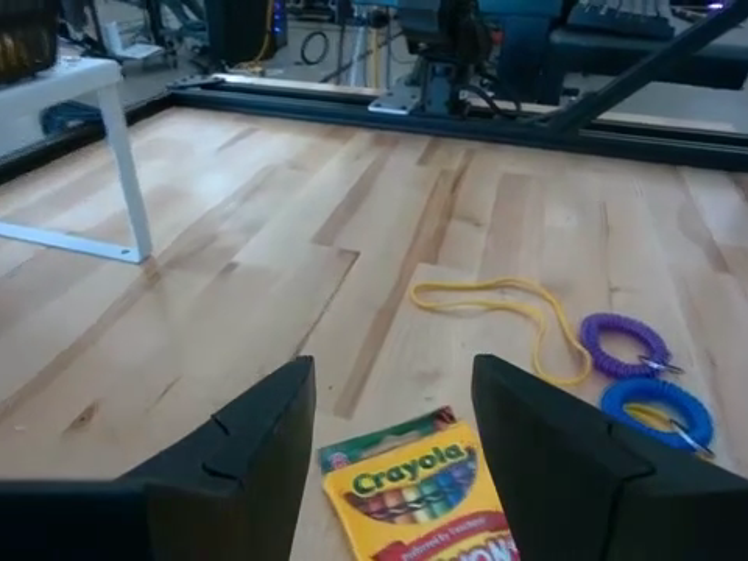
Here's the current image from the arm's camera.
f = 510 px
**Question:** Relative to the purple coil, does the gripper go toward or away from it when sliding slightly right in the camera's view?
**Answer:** toward

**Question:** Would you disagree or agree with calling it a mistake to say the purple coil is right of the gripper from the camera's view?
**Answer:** disagree

